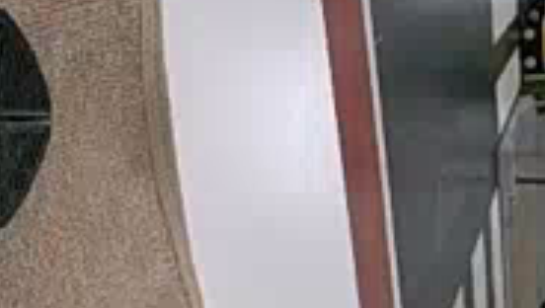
the point at x=484, y=114-the point at x=217, y=63 closer to camera ... the point at x=217, y=63
camera range to the point at x=392, y=182 ... 3.4 metres
more remote of the point at x=324, y=131 and the point at x=522, y=259 ... the point at x=522, y=259
foreground pick, the point at x=392, y=102 vs the point at x=460, y=122 ... the point at x=392, y=102
